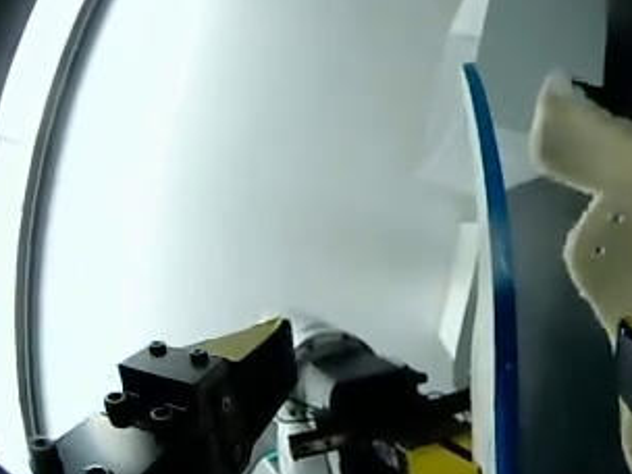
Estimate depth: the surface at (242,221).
177 cm
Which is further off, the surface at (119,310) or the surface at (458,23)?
the surface at (119,310)
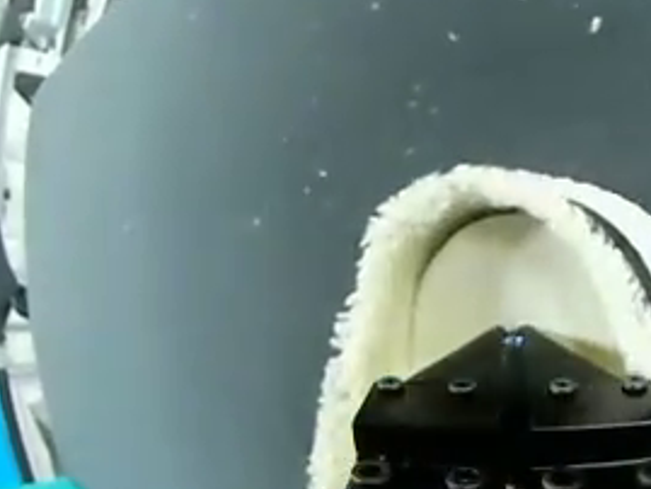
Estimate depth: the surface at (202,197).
23 cm
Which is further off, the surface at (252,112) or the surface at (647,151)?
the surface at (252,112)
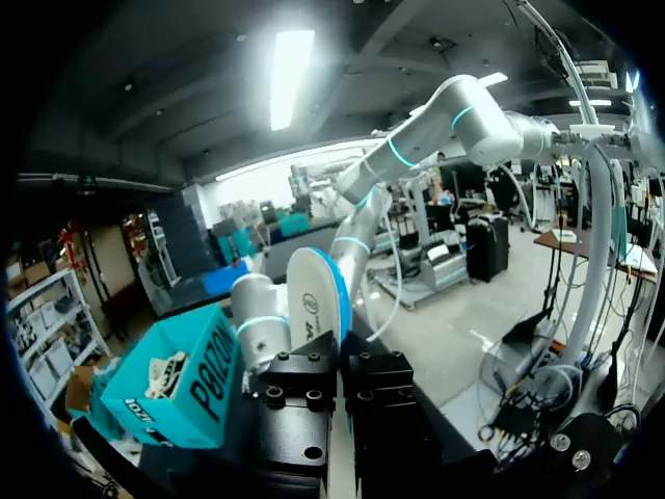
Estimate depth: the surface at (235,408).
37 cm
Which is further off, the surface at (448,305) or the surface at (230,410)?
the surface at (448,305)
